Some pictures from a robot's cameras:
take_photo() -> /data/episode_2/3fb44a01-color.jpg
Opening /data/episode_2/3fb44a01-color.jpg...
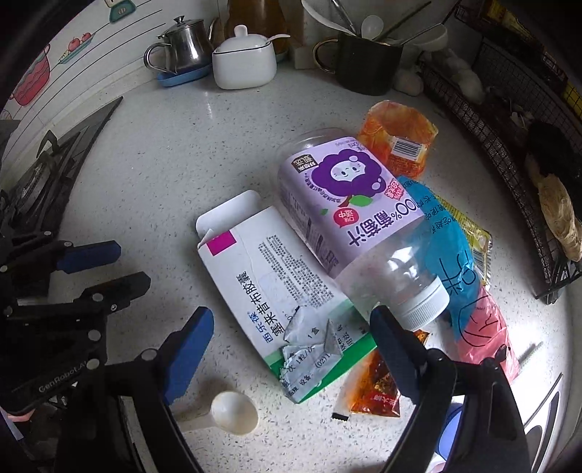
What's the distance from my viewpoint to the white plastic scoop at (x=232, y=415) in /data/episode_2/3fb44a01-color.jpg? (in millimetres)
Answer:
99
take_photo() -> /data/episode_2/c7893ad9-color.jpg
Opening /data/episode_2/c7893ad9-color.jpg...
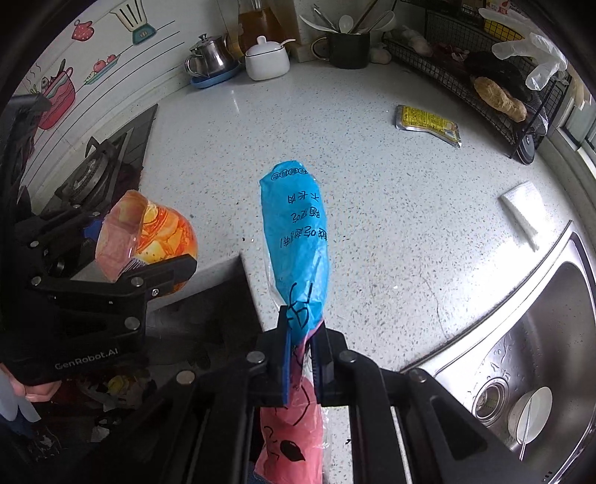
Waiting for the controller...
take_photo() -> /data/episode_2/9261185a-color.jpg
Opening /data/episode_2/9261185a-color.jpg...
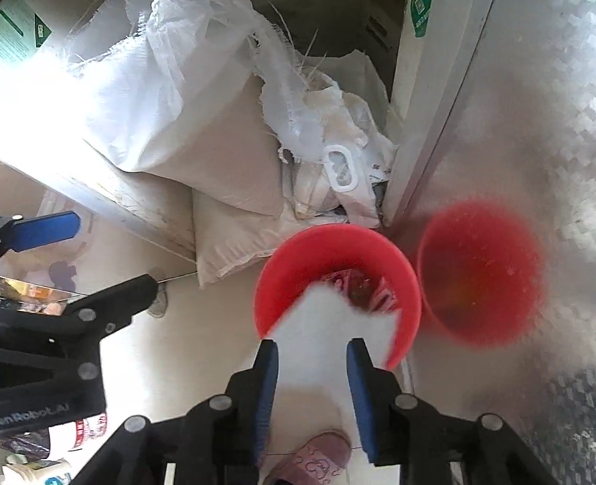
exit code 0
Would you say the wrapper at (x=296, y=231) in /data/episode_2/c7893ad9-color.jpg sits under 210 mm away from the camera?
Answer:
yes
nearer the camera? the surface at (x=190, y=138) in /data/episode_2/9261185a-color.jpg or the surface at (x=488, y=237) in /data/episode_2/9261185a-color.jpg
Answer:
surface at (x=488, y=237) in /data/episode_2/9261185a-color.jpg
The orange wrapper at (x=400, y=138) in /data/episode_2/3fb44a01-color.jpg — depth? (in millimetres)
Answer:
128
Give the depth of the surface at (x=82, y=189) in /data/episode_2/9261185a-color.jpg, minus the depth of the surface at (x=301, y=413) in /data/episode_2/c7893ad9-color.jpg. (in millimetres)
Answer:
151
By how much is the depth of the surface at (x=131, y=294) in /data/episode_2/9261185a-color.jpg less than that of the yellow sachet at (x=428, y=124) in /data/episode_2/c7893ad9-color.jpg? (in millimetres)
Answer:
133
